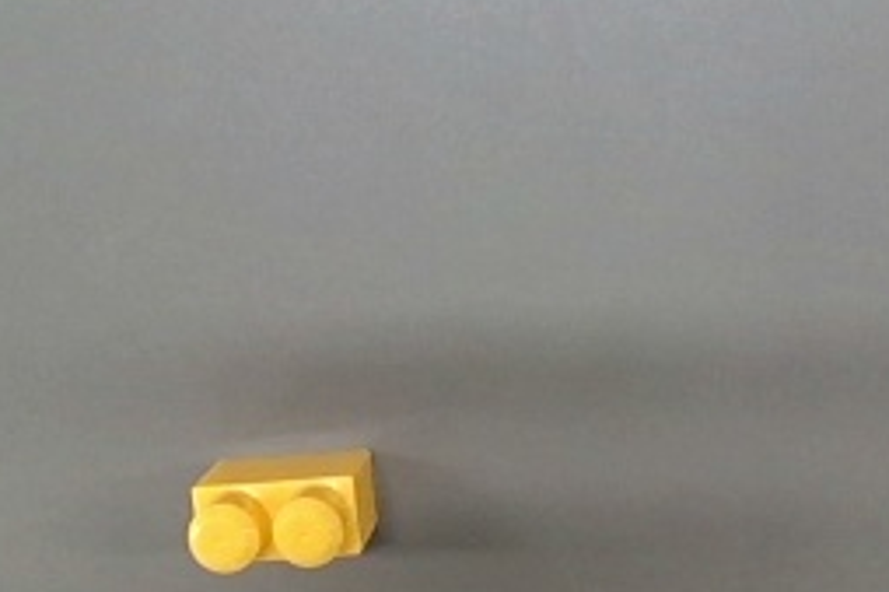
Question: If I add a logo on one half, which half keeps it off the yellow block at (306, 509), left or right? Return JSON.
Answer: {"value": "right"}

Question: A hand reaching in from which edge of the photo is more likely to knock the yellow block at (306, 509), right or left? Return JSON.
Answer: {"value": "left"}

